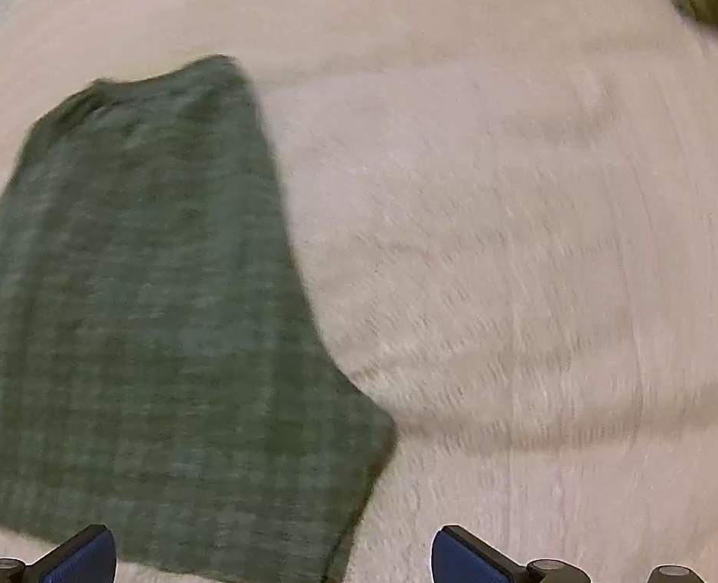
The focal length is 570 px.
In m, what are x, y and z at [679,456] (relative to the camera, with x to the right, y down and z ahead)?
(0.159, 0.070, 0.241)

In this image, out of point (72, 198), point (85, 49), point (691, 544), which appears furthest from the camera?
point (85, 49)

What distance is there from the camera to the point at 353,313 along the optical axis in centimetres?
29.9

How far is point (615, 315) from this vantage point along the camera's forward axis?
0.280m

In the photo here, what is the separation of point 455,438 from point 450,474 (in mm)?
17

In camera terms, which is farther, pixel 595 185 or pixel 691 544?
pixel 595 185

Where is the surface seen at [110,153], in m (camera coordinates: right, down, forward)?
(-0.173, -0.106, 0.383)

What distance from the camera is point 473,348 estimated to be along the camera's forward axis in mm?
281

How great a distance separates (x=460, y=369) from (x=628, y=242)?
0.411 feet

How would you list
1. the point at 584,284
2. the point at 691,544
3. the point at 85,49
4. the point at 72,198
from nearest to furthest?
the point at 691,544 < the point at 584,284 < the point at 72,198 < the point at 85,49

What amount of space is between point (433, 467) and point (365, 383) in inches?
2.09

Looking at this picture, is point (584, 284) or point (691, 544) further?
point (584, 284)

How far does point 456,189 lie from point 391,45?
5.71 inches

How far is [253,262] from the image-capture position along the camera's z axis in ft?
1.035

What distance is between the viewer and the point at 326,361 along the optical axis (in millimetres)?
287

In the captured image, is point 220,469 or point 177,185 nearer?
point 220,469

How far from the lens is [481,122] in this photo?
1.153ft

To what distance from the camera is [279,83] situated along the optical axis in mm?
395

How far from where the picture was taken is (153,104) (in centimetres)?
40.4

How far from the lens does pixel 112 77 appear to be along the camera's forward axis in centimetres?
43.8

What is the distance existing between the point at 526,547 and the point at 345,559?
8.3cm

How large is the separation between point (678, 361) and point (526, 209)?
0.381 feet

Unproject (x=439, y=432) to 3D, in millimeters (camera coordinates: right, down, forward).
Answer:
(38, 65, 263)
